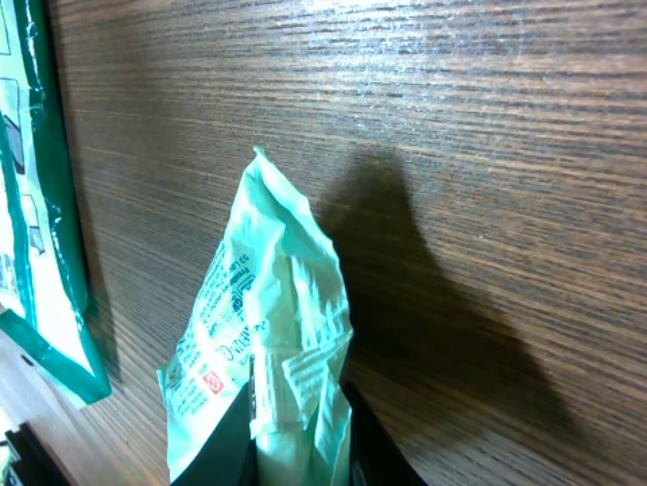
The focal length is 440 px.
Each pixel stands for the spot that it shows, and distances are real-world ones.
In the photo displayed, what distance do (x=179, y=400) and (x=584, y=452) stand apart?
8.9cm

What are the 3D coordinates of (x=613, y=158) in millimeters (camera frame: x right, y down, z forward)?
(43, -13, 66)

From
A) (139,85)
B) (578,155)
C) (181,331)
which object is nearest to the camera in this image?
(578,155)

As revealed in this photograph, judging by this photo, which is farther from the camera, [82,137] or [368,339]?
[82,137]

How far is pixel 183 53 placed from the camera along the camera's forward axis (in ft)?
0.40

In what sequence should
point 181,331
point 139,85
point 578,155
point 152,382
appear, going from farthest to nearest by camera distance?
point 152,382, point 181,331, point 139,85, point 578,155

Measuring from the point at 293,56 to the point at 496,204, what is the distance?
2.18 inches

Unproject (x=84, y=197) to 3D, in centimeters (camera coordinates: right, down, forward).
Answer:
(-10.8, -2.0, 19.1)

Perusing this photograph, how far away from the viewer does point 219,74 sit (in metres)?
0.12

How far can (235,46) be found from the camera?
0.11m

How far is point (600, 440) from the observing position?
78 millimetres

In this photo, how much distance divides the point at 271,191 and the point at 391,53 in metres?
0.04

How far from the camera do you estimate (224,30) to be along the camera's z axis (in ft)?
0.36

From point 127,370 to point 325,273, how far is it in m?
0.17

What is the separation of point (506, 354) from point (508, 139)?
40 mm

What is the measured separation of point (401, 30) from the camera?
82 millimetres

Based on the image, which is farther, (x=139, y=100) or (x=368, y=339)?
(x=139, y=100)

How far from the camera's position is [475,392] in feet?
0.30

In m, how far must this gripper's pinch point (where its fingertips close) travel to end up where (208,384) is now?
0.02

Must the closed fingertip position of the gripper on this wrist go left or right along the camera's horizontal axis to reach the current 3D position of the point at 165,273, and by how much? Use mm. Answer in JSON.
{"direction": "left", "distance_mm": 55}

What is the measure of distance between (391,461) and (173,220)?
0.369 feet

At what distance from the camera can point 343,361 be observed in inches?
3.01

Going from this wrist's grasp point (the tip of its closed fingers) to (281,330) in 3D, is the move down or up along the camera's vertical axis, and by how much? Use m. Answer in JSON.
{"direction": "up", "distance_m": 0.019}

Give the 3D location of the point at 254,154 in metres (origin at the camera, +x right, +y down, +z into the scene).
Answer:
(-0.018, -0.023, 0.115)

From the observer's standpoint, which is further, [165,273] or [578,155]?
[165,273]

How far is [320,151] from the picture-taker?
0.10 meters

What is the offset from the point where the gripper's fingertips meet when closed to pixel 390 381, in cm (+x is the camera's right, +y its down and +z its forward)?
(2.0, -0.2, 1.0)
